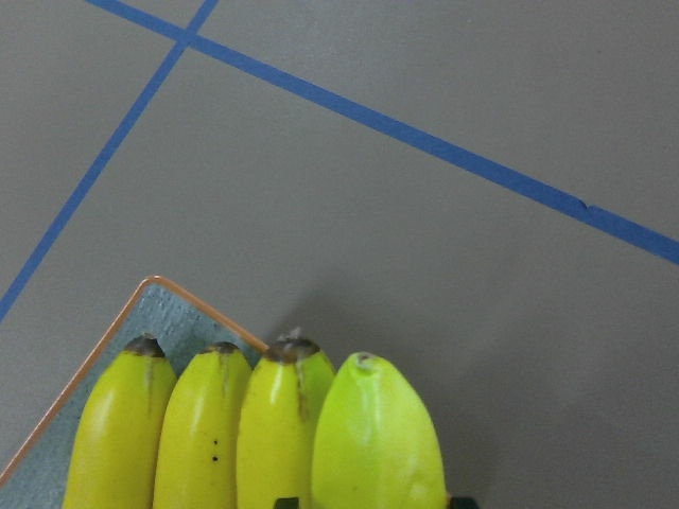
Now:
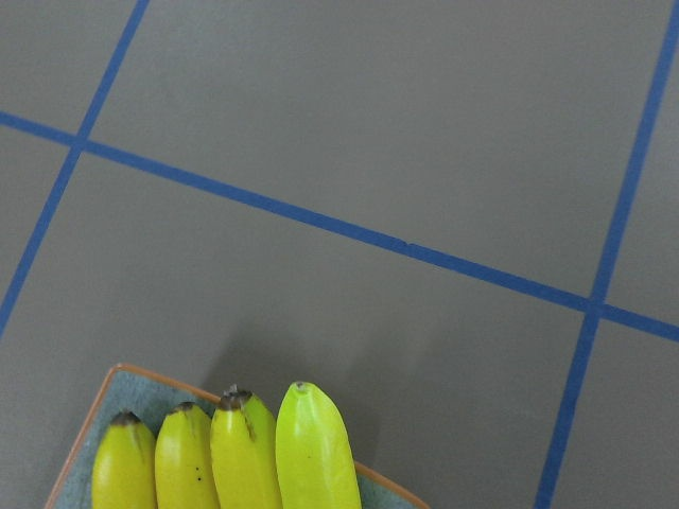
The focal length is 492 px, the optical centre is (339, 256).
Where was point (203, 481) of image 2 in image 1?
[219, 464]
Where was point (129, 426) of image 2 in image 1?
[146, 358]
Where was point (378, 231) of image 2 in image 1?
[542, 181]
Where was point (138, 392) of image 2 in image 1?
[171, 319]
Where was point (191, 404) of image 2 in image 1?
[232, 348]
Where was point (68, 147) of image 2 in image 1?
[174, 41]
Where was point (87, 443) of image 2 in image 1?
[94, 373]
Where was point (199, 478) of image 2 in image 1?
[215, 458]
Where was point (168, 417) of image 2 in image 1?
[197, 356]
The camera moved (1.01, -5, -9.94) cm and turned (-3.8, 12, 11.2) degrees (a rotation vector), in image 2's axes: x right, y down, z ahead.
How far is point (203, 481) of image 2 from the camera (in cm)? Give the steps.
Match in image 1: (219, 464)
Lens distortion: small
Without the rotation = (219, 464) rotated by (3.8, -12, -11.2) degrees = (151, 469)
Shift in x = 151 - 203 = -52 px
Pixels from centre = 151 - 339 = -188 px
Depth = (focal length * move right - pixels from centre * move ahead) / shift = (492 * 1.01 - (-188) * (-9.94)) / (-52) = (496.92 - 1868.72) / (-52) = -1371.8 / (-52) = 26.4 cm
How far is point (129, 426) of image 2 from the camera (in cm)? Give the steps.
Match in image 1: (146, 358)
Lens distortion: small
Without the rotation = (146, 358) rotated by (3.8, -12, -11.2) degrees = (43, 383)
Shift in x = 43 - 129 = -86 px
Pixels from centre = 43 - 339 = -296 px
Depth = (focal length * move right - pixels from centre * move ahead) / shift = (492 * 1.01 - (-296) * (-9.94)) / (-86) = (496.92 - 2942.24) / (-86) = -2445.32 / (-86) = 28.4 cm
